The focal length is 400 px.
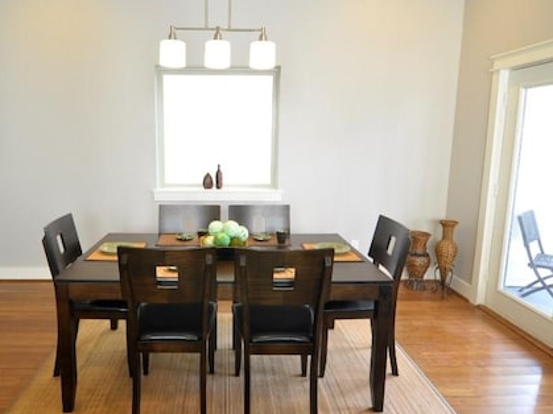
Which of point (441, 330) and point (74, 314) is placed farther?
point (441, 330)

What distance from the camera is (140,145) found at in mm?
3790

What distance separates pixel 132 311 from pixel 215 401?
0.77 m

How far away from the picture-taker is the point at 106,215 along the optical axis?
3870mm

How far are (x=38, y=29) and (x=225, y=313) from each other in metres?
3.13

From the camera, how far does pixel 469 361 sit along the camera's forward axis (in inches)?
114

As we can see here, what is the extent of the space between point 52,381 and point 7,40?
3.10 meters

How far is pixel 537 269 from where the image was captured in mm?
3299

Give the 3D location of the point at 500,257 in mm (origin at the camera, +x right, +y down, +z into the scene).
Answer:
(1849, 418, 3646)

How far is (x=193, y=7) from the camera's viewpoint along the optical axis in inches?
142

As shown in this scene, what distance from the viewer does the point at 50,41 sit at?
11.5 ft

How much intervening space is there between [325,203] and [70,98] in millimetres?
2707

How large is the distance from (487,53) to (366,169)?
140 cm

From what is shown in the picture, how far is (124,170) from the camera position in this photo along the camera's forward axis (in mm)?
3815

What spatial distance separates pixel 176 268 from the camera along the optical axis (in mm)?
2026

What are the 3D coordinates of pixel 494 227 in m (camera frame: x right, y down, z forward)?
(1.83, 0.17, 3.71)

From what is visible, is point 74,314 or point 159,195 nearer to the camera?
point 74,314

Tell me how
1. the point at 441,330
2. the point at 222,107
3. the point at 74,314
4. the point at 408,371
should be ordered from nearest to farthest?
the point at 74,314 → the point at 408,371 → the point at 441,330 → the point at 222,107

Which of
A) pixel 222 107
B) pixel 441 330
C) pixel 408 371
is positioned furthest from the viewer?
pixel 222 107

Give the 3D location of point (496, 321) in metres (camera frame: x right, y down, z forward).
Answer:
(1.77, 0.93, 3.58)

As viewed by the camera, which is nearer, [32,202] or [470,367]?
[470,367]

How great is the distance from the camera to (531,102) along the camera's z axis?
332 centimetres

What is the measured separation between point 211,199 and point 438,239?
2346 mm
